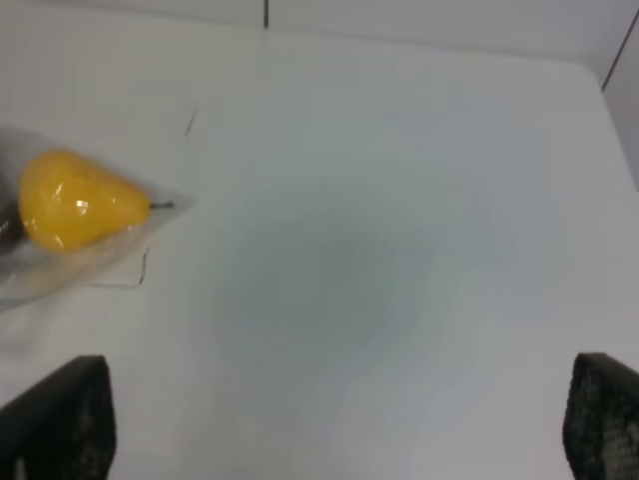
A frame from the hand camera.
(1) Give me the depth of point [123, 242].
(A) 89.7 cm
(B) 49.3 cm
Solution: B
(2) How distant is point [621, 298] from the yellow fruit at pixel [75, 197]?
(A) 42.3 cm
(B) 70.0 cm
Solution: A
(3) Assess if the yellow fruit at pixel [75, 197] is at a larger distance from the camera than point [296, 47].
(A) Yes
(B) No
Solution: B
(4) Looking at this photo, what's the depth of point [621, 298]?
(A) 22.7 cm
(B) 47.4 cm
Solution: B
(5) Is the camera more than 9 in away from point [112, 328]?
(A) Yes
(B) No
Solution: A
